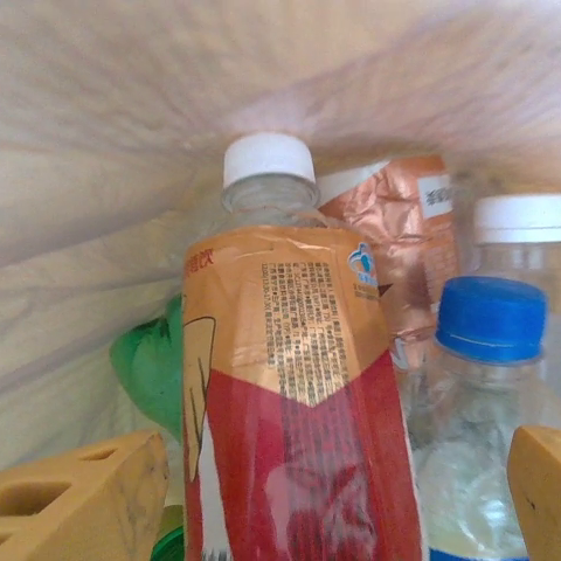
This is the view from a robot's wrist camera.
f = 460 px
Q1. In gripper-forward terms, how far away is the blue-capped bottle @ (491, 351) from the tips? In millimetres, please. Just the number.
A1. 37

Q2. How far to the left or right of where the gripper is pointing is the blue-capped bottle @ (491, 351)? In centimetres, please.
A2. 4.3 to the right

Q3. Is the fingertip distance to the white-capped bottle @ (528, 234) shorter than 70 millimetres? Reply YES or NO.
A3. NO

